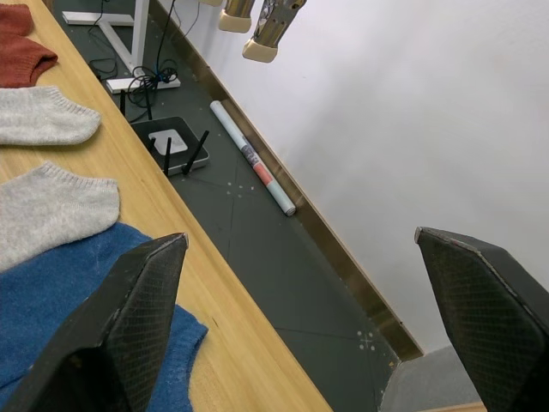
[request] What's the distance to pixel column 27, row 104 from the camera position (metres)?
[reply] Around 0.354 m
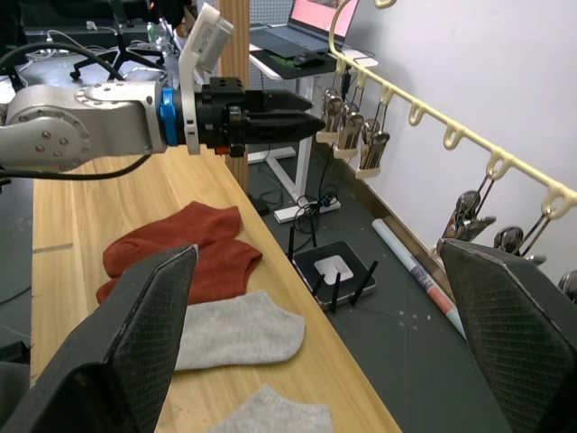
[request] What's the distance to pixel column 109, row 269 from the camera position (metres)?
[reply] Around 0.414 m
